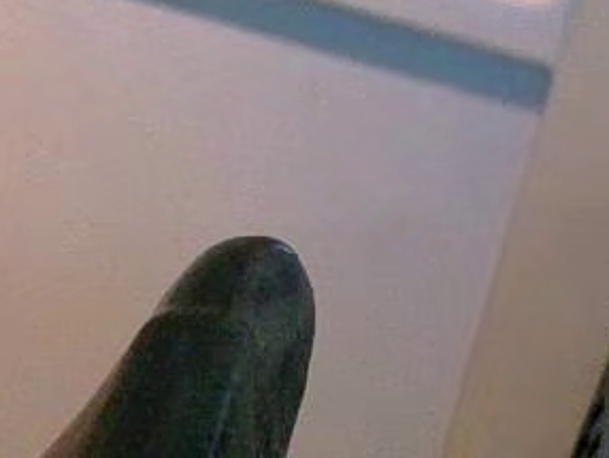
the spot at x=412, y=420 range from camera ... 678 mm
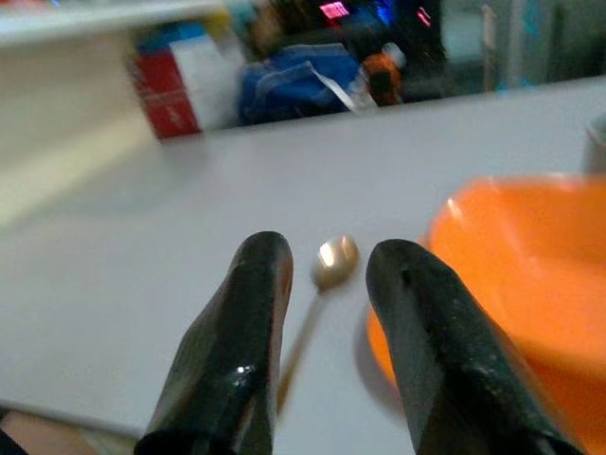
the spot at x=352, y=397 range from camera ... 232 mm
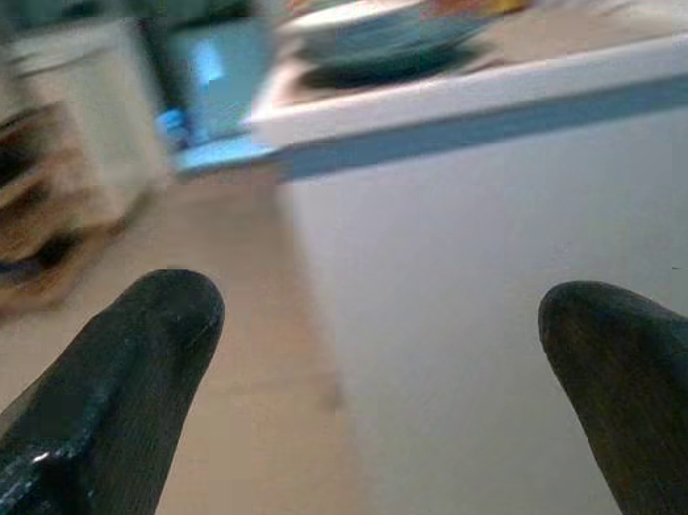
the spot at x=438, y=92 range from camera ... 535 mm
